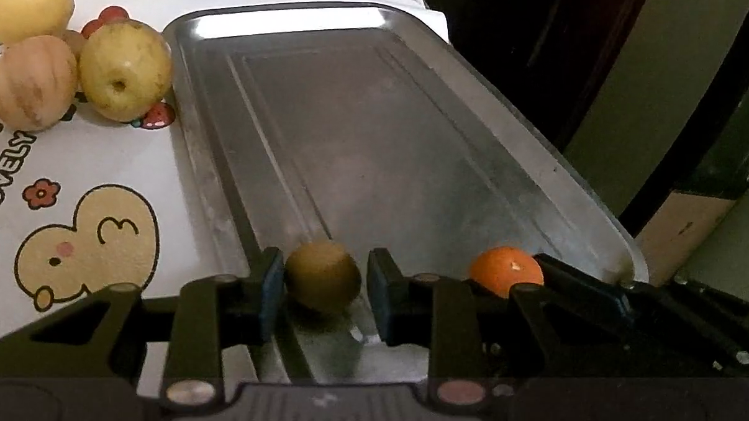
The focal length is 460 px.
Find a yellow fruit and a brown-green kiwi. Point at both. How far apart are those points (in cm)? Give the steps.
Yellow fruit: pixel (27, 5), depth ≈ 23.7 cm
Brown-green kiwi: pixel (322, 276), depth ≈ 15.1 cm
Difference in the image plane ≈ 23.0 cm
Depth difference = 23.7 - 15.1 = 8.6 cm
Distance = sqrt(difference in the image plane^2 + depth difference^2) = sqrt(23.0^2 + 8.6^2) = 24.6 cm
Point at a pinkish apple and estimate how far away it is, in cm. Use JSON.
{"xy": [32, 84], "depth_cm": 18.6}
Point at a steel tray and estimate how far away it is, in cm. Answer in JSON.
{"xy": [291, 15], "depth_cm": 34.6}
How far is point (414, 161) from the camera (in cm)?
25.5
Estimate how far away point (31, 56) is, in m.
0.187
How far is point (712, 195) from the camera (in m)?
0.614
